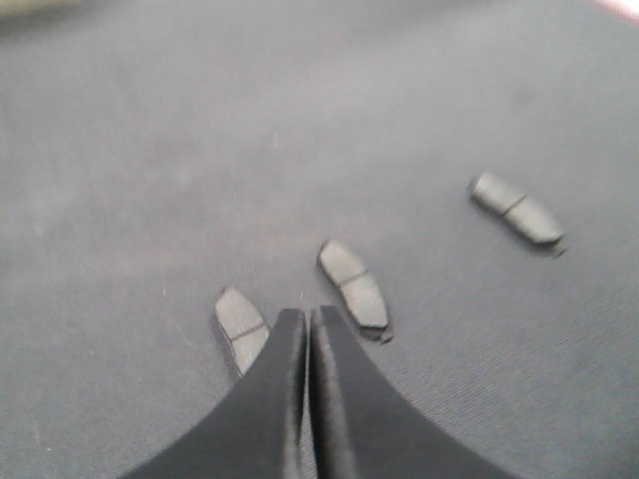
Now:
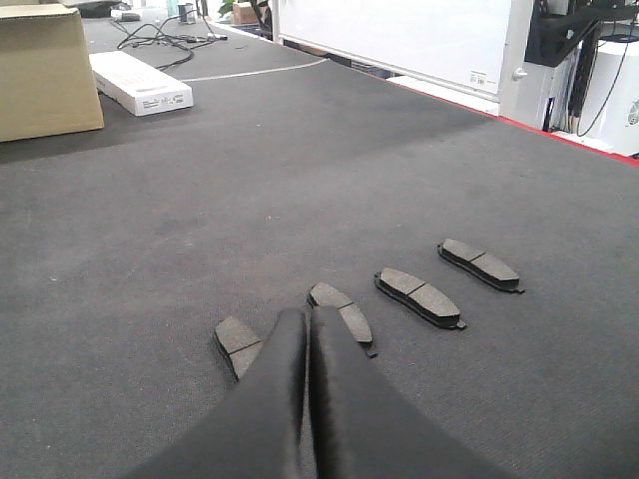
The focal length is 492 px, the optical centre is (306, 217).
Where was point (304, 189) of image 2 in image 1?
[315, 93]
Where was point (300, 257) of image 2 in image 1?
[309, 199]
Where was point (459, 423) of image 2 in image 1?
[477, 429]
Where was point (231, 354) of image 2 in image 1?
[233, 341]
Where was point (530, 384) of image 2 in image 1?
[558, 380]
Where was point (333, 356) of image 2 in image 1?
on the gripper
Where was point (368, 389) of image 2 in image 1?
on the gripper
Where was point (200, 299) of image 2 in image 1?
[198, 259]
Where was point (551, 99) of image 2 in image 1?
out of view
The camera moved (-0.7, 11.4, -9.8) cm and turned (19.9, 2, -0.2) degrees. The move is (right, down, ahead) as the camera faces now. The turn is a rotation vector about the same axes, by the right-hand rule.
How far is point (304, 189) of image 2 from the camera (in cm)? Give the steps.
In image 1: (315, 93)
Lens distortion: small
Without the rotation = (315, 93) rotated by (-19.9, -2, 0.2) degrees = (298, 267)
Shift in y = 267 − 189 = 78 px
Pixels from centre = 267 − 217 = 50 px
Depth = (focal length × move down − pixels from centre × move ahead) ÷ shift = (492 × 11.4 − 50 × (-9.8)) ÷ 78 = (5608.8 − (-490)) ÷ 78 = 6098.8 ÷ 78 = 78.2 cm
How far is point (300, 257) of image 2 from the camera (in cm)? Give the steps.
In image 1: (309, 199)
Lens distortion: small
Without the rotation = (309, 199) rotated by (-19.9, -2, 0.2) degrees = (291, 375)
Shift in y = 375 − 257 = 118 px
Pixels from centre = 375 − 217 = 158 px
Depth = (focal length × move down − pixels from centre × move ahead) ÷ shift = (492 × 11.4 − 158 × (-9.8)) ÷ 118 = (5608.8 − (-1548.4)) ÷ 118 = 7157.2 ÷ 118 = 60.7 cm
